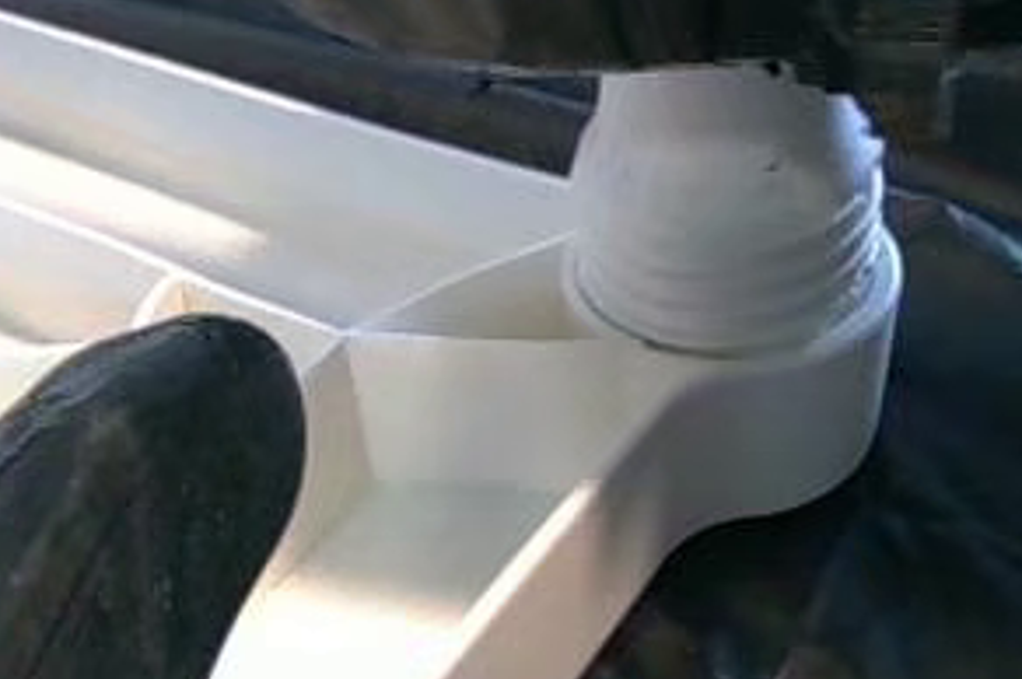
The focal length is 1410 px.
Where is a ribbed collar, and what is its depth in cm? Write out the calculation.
Location: (733, 257)
Edges: (573, 221), (880, 207)
Span in pixels = √((880 - 573)² + (221 - 207)²) = 307 px
True span ≈ 4.7 cm
Depth = focal length · true span / span in pixels = 1410 · 4.7 / 307 = 21.6 cm
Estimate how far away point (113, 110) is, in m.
0.301
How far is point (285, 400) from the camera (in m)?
0.096
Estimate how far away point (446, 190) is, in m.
0.259
